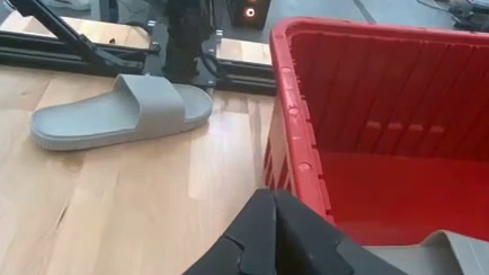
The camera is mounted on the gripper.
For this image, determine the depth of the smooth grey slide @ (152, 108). About 0.509 m.
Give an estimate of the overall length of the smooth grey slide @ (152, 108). 0.259 m.
